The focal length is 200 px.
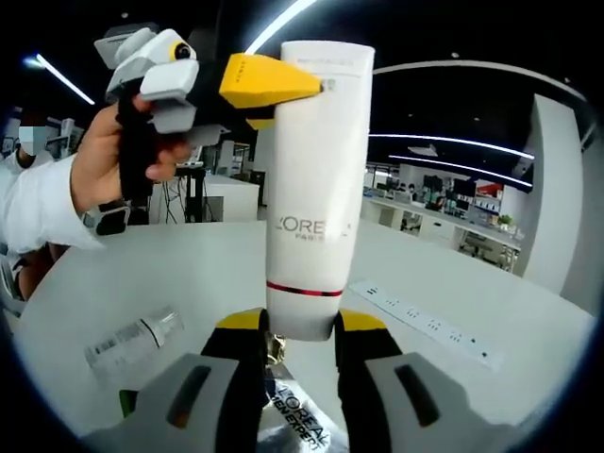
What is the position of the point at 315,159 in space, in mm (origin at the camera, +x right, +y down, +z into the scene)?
(6, -28, 82)

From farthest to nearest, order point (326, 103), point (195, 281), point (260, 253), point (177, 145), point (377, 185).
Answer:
point (377, 185) > point (260, 253) > point (195, 281) > point (177, 145) > point (326, 103)

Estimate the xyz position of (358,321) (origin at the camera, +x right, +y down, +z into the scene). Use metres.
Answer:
(0.030, 0.049, 0.091)

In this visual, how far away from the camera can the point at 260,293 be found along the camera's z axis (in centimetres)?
28.0

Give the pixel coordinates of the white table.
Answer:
(528, 311)

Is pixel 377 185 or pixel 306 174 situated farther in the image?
pixel 377 185

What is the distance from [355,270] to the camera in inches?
15.64

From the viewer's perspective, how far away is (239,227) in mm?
579

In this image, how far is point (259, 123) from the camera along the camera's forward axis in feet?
0.376

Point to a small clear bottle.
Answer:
(132,344)

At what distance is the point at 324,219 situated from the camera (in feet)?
0.279

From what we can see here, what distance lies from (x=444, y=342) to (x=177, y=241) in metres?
0.552

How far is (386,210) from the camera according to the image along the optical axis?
111.78 inches

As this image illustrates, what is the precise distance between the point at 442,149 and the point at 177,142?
5819 mm

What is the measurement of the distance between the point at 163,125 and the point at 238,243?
38.8 centimetres

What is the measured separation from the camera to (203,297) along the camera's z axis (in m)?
0.241

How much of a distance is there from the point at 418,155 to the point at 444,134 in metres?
1.188

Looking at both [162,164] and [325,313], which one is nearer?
[325,313]

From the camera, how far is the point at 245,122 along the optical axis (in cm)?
11.5
